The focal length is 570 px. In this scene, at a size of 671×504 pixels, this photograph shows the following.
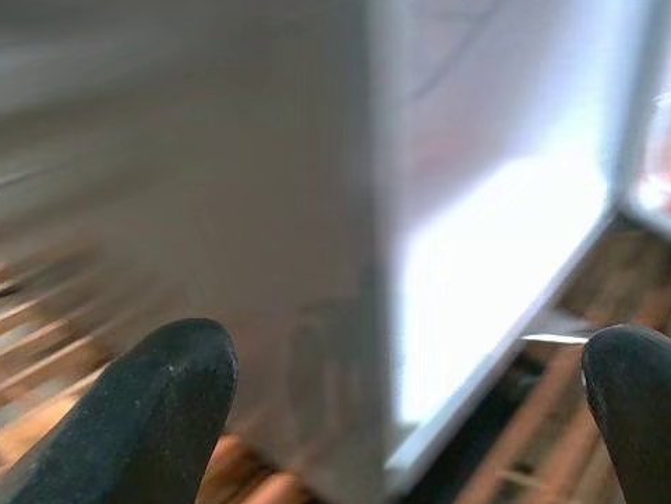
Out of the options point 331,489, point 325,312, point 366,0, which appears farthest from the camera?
point 331,489

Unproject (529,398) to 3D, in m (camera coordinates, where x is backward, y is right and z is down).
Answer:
(-0.376, 0.132, 0.099)

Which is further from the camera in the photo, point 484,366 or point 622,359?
point 484,366

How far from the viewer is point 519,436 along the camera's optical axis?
35.3cm

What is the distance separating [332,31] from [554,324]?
0.337 metres

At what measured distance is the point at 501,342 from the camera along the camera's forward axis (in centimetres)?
36.4

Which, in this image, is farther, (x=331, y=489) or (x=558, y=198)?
(x=558, y=198)

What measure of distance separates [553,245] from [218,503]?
30.1 centimetres

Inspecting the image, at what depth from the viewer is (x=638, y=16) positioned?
1.407 ft

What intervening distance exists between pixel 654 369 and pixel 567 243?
386 millimetres

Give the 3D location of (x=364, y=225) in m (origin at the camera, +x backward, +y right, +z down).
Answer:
(-0.191, 0.010, -0.009)

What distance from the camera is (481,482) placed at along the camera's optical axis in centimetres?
32.6

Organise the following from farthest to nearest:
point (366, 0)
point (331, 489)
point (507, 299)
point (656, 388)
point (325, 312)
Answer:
point (507, 299), point (331, 489), point (325, 312), point (366, 0), point (656, 388)

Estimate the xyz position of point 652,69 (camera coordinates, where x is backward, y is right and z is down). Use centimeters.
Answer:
(-43.9, 24.7, -14.2)

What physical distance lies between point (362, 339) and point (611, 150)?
0.361 m

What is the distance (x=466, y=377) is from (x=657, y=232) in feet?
0.929

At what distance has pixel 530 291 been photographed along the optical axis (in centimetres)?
40.5

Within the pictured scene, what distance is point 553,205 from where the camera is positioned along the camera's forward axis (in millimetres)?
444

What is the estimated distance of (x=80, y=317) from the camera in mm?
403

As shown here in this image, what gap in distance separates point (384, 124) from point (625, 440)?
11.1 centimetres

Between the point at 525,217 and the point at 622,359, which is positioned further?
the point at 525,217

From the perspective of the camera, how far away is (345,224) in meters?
0.192

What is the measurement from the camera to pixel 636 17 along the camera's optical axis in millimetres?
430
